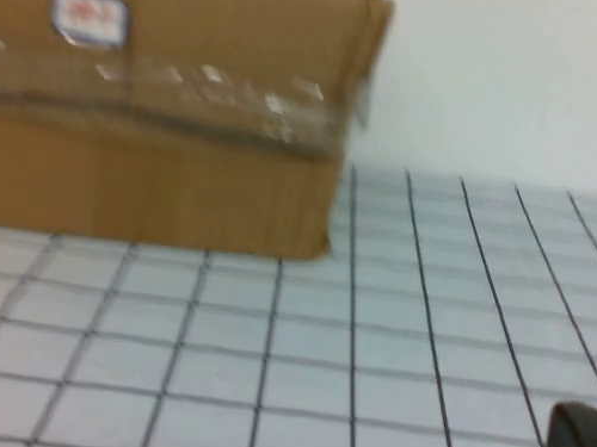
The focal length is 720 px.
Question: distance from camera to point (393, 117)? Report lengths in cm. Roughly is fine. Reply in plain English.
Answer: I'd estimate 62cm.

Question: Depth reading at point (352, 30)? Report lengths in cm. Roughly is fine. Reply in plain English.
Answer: Maybe 38cm.

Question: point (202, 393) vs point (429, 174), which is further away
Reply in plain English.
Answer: Point (429, 174) is the farther one.

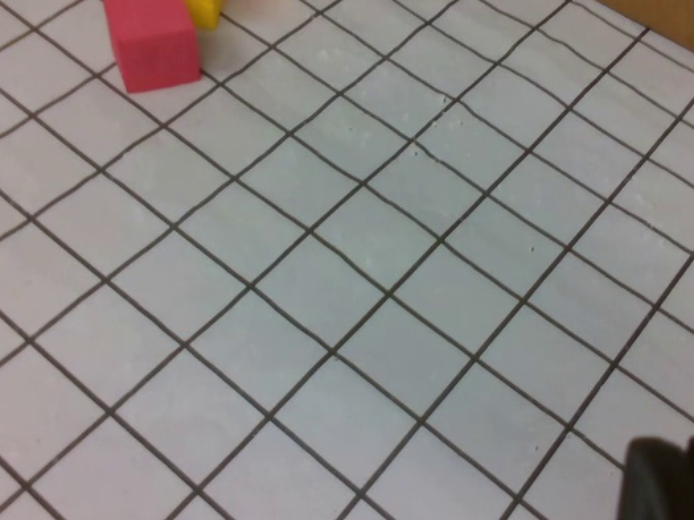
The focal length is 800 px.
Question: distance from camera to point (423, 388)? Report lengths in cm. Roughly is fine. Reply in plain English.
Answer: I'd estimate 34cm.

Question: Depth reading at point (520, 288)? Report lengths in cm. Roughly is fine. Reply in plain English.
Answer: Maybe 37cm.

